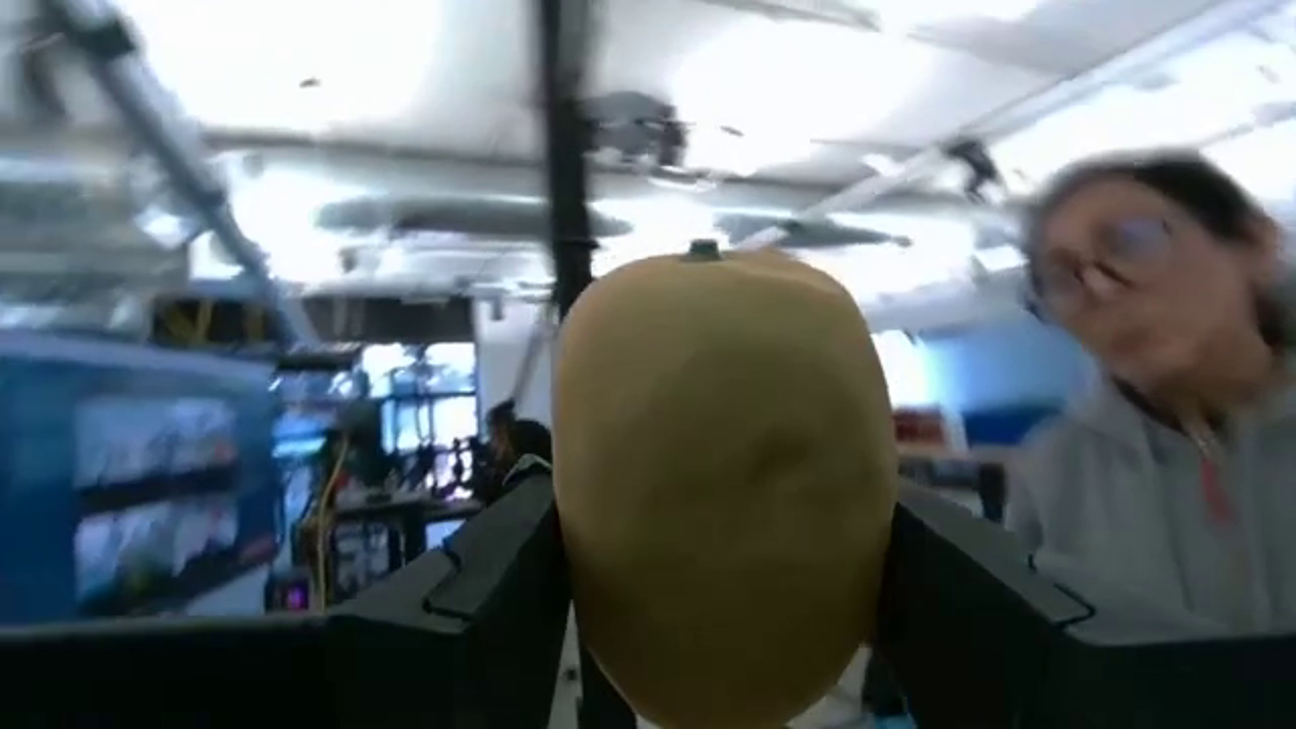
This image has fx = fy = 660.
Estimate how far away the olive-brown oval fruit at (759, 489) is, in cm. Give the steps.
Actual span ~ 4.5 cm
Edge pixels: (557, 489), (896, 489)
Span in pixels = 896 - 557 = 339 px
Depth = focal length * actual span / span in pixels = 660 * 4.5 / 339 = 8.8 cm
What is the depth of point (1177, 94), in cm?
317.5
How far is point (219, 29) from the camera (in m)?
2.696
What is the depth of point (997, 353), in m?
4.172
